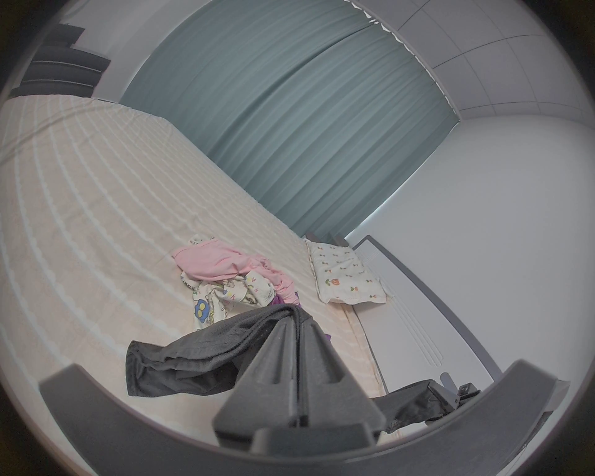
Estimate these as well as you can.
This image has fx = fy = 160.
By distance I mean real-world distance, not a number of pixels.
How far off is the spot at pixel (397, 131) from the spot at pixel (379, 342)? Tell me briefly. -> Roughly 187.0 cm.
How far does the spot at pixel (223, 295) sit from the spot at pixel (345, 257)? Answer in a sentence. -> I get 103.4 cm.
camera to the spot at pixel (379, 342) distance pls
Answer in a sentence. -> It's roughly 68.1 cm from the lens.
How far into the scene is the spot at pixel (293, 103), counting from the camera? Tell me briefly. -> Approximately 122.3 cm.
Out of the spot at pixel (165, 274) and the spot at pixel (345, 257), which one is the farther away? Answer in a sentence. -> The spot at pixel (345, 257) is further away.
